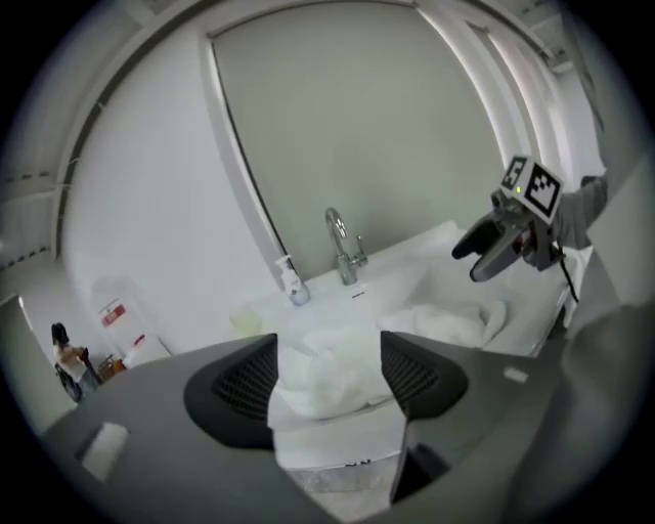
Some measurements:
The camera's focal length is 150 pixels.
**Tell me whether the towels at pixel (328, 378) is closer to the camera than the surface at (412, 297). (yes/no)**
yes

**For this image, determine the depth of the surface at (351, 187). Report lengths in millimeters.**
It's about 603 mm away.

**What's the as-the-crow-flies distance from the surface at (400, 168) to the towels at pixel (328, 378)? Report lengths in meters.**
I get 0.809 m.

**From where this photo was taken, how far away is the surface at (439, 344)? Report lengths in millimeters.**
I'd say 57 mm.

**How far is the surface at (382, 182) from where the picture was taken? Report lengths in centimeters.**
The depth is 60.2 cm.

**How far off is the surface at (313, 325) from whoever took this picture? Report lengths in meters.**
Estimated at 0.443 m.

